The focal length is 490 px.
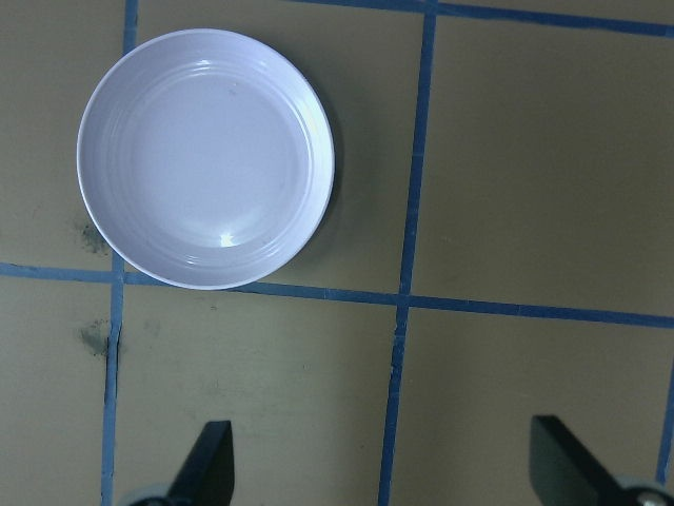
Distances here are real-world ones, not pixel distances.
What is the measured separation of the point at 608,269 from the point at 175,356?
1.208ft

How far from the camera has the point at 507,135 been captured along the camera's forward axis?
15.58 inches

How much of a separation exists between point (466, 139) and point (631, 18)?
0.17m

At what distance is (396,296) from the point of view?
15.95 inches

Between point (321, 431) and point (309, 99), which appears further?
point (321, 431)

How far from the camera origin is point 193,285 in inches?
14.89

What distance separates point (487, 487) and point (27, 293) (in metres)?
0.42

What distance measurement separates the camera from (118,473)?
0.41m

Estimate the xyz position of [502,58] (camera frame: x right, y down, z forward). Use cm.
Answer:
(12.9, -15.4, 39.2)

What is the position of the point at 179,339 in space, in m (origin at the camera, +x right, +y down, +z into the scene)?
(-0.137, 0.075, 0.407)

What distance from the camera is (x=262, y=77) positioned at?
0.38 m

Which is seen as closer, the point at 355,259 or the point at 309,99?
the point at 309,99

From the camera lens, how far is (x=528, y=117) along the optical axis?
39.5 cm

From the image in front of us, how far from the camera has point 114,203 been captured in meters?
0.39

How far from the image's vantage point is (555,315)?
40.7 centimetres

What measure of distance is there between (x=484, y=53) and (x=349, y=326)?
0.813ft

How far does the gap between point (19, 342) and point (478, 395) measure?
38.9 centimetres

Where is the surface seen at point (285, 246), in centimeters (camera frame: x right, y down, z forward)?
(-4.5, -0.3, 38.8)

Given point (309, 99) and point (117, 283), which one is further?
point (117, 283)

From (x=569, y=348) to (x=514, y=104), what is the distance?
0.21 m

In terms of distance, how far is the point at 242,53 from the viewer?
0.38m
